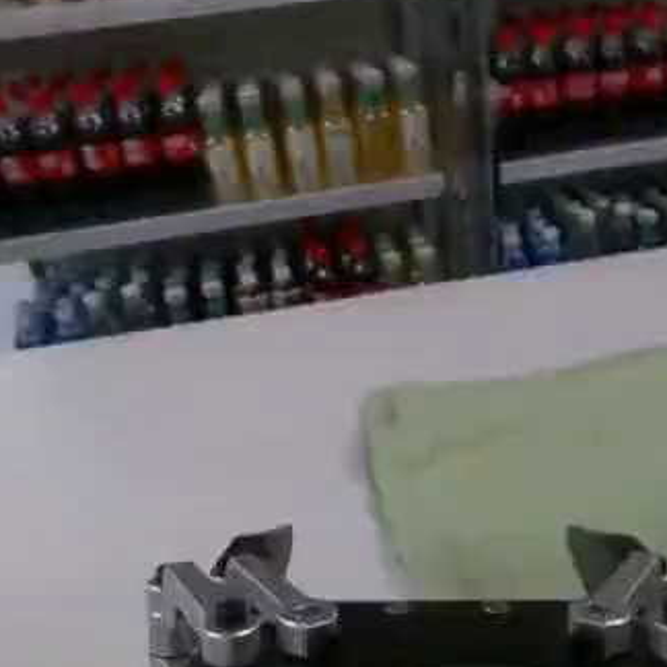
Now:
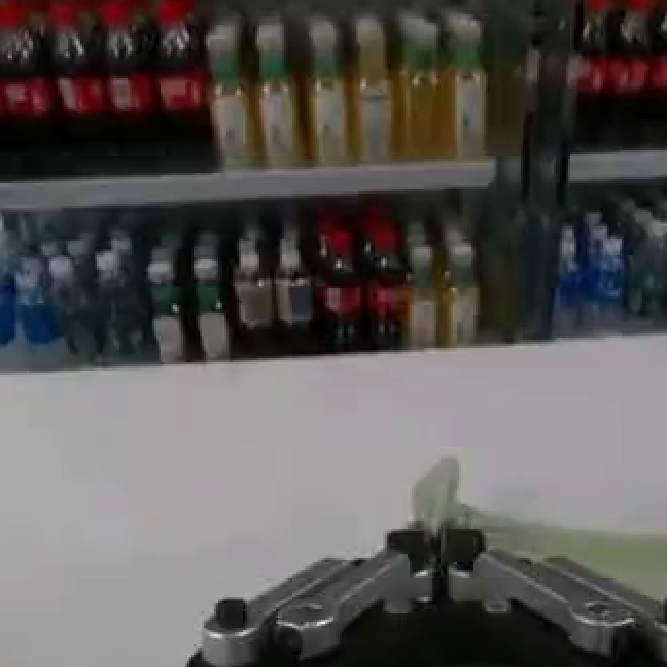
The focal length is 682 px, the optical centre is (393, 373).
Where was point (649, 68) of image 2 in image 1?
[558, 86]
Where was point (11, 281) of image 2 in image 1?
[50, 316]
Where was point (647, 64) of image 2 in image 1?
[556, 82]
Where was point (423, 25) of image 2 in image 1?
[371, 72]
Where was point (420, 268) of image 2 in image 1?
[390, 269]
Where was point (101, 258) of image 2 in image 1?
[125, 289]
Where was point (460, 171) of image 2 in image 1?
[414, 185]
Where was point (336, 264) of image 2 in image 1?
[320, 273]
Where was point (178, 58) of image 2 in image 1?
[176, 119]
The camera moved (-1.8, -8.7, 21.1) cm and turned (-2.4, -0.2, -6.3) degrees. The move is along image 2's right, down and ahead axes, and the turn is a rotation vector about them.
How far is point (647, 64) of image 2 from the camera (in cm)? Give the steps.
Match in image 1: (556, 82)
Lens distortion: small
With the camera's turn undone = (556, 82) rotated by (2.4, 0.2, 6.3) degrees = (595, 68)
Disparity in x = 595 - 647 = -52 px
Pixels from centre = 595 - 393 = 202 px
Depth = (focal length · move right - pixels from centre · move ahead) / disparity = (682 · (-1.8) - 202 · 21.1) / (-52) = (-1227.6 - 4262.2) / (-52) = -5489.8 / (-52) = 105.6 cm
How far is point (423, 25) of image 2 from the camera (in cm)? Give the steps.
Match in image 1: (371, 72)
Lens distortion: small
With the camera's turn undone = (371, 72) rotated by (2.4, 0.2, 6.3) degrees = (408, 37)
Disparity in x = 408 - 423 = -15 px
Pixels from centre = 408 - 393 = 15 px
Depth = (focal length · move right - pixels from centre · move ahead) / disparity = (682 · (-1.8) - 15 · 21.1) / (-15) = (-1227.6 - 316.5) / (-15) = -1544.1 / (-15) = 102.9 cm
